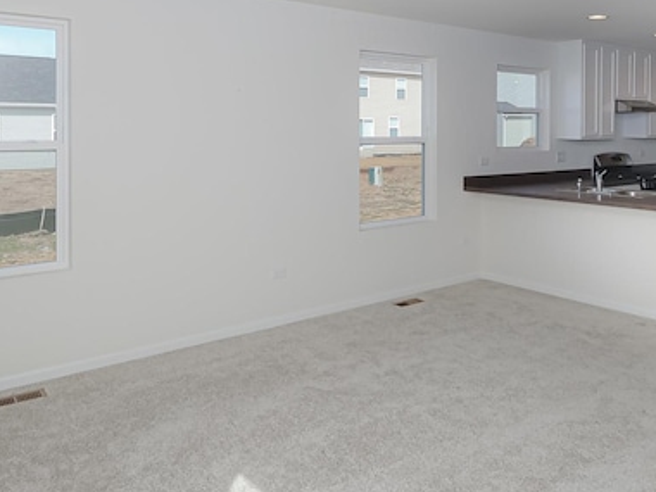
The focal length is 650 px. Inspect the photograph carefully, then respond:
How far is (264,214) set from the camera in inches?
180

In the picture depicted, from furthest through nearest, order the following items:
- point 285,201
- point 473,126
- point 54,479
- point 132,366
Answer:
point 473,126, point 285,201, point 132,366, point 54,479

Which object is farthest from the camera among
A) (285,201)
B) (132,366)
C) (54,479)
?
(285,201)

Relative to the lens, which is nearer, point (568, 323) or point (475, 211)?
point (568, 323)

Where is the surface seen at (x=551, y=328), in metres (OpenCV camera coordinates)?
(1.56, 0.58, 4.48)

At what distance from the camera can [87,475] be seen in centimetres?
268

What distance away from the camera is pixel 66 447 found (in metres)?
2.93

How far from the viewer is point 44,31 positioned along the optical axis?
369cm

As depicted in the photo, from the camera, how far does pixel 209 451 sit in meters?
2.86

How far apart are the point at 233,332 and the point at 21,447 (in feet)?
5.67

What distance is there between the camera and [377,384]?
11.7ft

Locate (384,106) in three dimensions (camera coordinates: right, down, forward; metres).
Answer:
(0.46, -1.15, 5.29)

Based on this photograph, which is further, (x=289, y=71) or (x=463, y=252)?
(x=463, y=252)

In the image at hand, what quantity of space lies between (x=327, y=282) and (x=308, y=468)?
238 cm

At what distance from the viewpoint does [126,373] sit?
3.84 meters

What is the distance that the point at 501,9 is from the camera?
4.78 meters

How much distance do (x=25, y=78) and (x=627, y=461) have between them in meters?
3.58

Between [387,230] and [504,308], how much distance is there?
1122 millimetres

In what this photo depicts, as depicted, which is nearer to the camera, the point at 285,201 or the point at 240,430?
the point at 240,430

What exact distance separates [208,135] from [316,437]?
2.15m

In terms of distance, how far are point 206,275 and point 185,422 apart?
1346 millimetres

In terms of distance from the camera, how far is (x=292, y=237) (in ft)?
15.5

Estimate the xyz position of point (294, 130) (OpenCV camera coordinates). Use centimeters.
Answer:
(-24, -83, 465)
